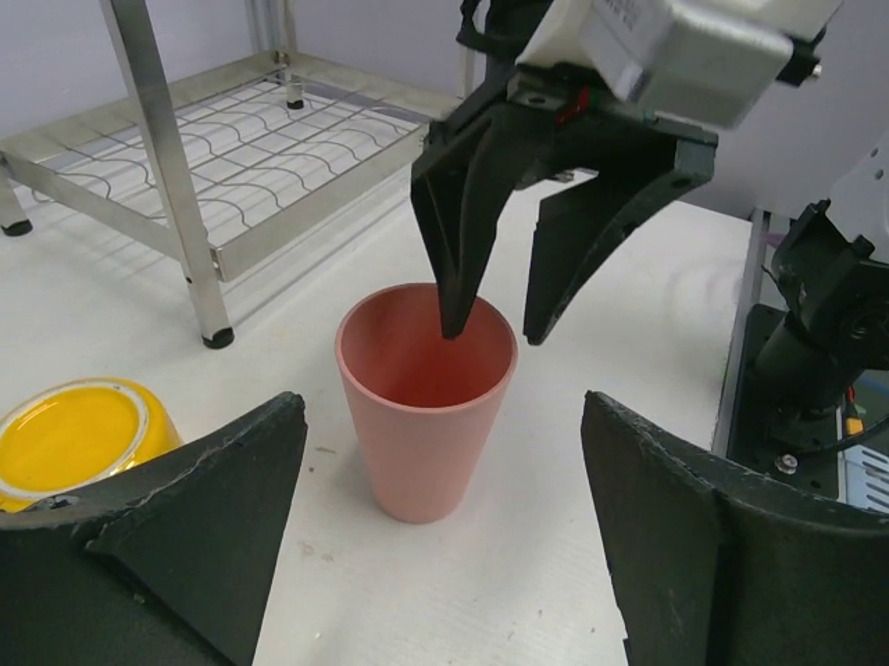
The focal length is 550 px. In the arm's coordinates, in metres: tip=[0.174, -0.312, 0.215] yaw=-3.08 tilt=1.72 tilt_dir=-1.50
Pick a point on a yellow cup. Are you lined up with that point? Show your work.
Yellow cup: pixel (85, 430)
Going straight down, the gripper lands at: (417, 653)
Offset right in the image ≈ -0.169 m
Offset up in the image ≈ 0.066 m
Image right, in the arm's axes = (cos(yaw), sin(yaw)) = (cos(-3.08), sin(-3.08)) = (-0.998, -0.062)
Image up, in the arm's axes = (-sin(yaw), cos(yaw)) = (0.062, -0.998)
Move = offset right · image right + offset up · image up = -0.169 · (-0.998, -0.062) + 0.066 · (0.062, -0.998) = (0.173, -0.055) m
Target = tip + move = (0.174, -0.312) + (0.173, -0.055) = (0.347, -0.367) m
Length of the move = √(0.173² + (-0.055)²) = 0.182 m
Lined up (within 0.02 m)? 0.182 ≥ 0.02, so no
